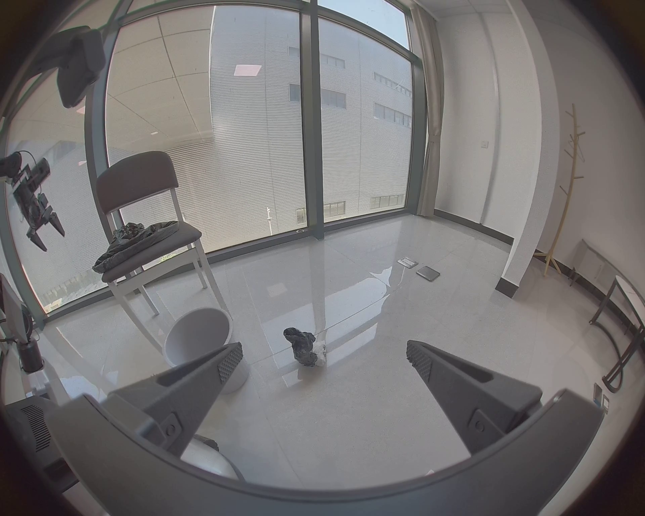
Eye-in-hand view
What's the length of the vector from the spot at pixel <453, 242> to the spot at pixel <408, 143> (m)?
1.33 m
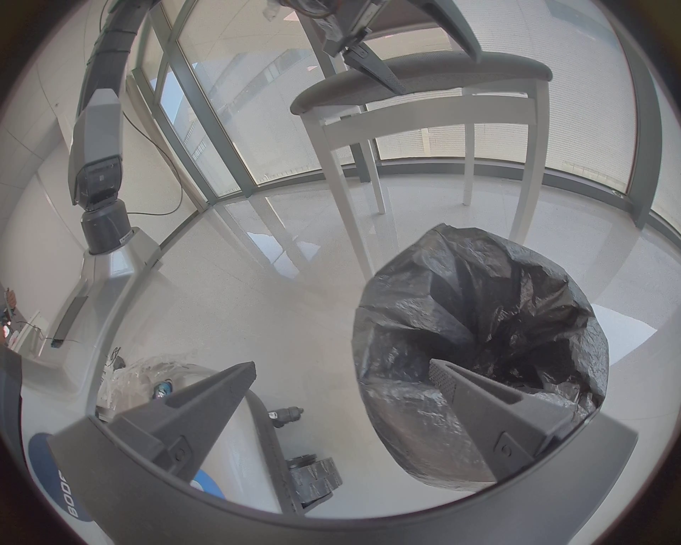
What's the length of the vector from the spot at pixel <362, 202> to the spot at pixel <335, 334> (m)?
0.63 m
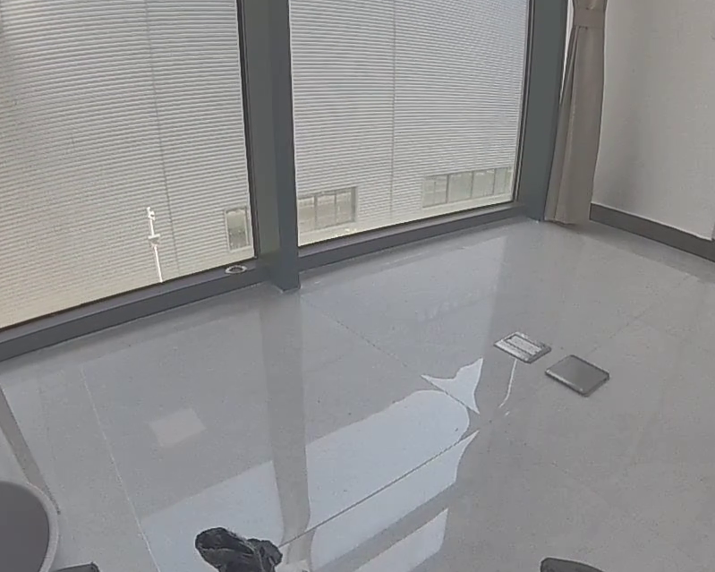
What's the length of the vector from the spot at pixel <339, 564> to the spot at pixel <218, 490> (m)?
0.26 m
